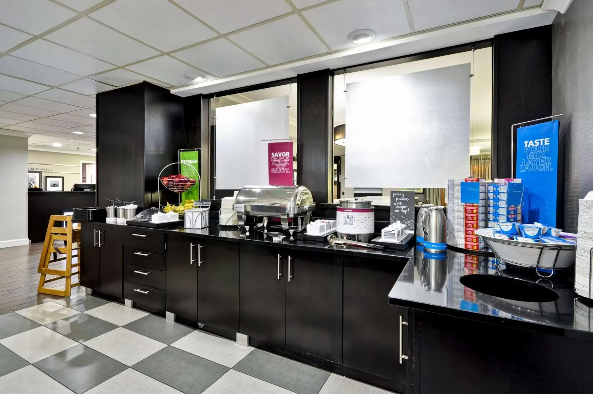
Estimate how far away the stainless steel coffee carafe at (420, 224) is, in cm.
188.4
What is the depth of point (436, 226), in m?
1.668
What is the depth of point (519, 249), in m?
1.127
